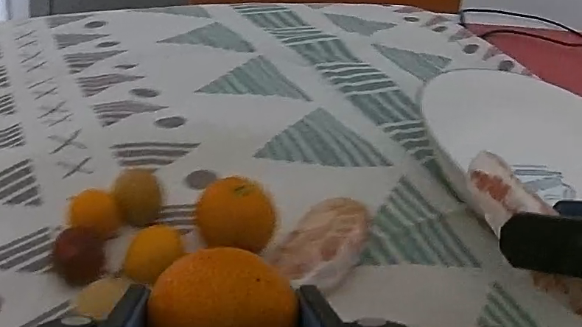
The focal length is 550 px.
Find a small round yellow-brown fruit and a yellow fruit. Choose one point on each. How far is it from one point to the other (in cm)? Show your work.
Small round yellow-brown fruit: pixel (135, 189), depth ≈ 26.0 cm
Yellow fruit: pixel (233, 212), depth ≈ 24.1 cm
Gap across the image ≈ 4.8 cm
Depth gap = 26.0 - 24.1 = 1.9 cm
Straight-line distance = sqrt(gap across the image^2 + depth gap^2) = sqrt(4.8^2 + 1.9^2) = 5.2 cm
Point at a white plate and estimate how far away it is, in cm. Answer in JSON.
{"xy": [561, 143], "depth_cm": 35.1}
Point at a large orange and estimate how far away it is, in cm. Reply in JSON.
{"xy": [221, 308], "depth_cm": 12.9}
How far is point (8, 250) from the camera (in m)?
0.240
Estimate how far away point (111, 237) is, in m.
0.255
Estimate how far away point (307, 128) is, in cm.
34.3
